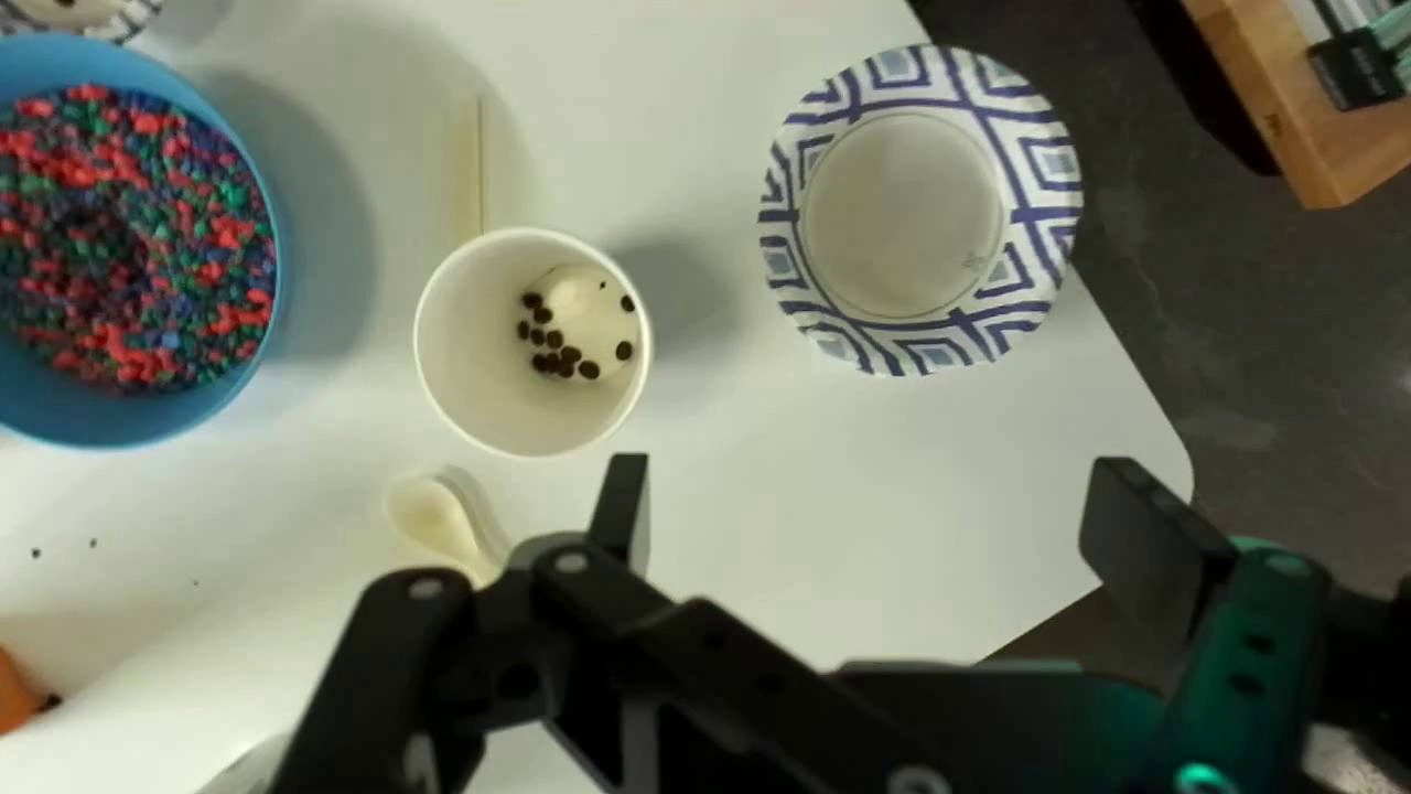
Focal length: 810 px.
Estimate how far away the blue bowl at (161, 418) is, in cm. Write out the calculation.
Physical size ~ 16.2 cm
Edge pixels: (147, 60), (147, 442)
Size in the image = 442 - 60 = 382 px
Depth = focal length * physical size / size in the image = 810 * 16.2 / 382 = 34.4 cm
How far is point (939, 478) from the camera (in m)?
0.42
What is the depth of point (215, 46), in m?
0.39
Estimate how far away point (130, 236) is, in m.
0.38
